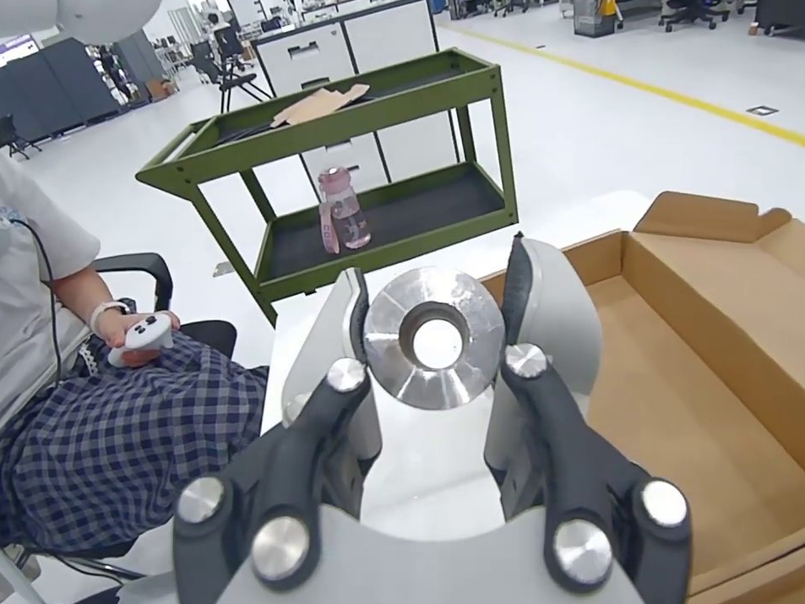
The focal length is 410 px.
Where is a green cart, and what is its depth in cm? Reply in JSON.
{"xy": [345, 125], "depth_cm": 77.5}
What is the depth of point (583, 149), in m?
2.189
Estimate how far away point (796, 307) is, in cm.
38.2
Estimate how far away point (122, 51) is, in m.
4.630
